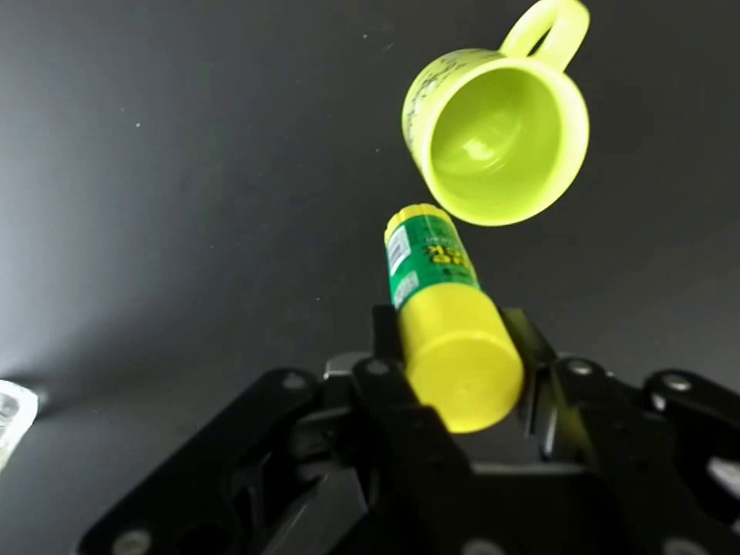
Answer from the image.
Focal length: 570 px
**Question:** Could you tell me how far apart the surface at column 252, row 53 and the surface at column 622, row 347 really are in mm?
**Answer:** roughly 370 millimeters

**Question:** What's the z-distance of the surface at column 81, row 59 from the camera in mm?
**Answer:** Maybe 349 millimeters.

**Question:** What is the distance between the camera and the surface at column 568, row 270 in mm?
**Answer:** 445 millimeters.

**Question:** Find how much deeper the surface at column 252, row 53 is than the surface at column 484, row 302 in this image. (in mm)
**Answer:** It's 201 millimeters farther away.

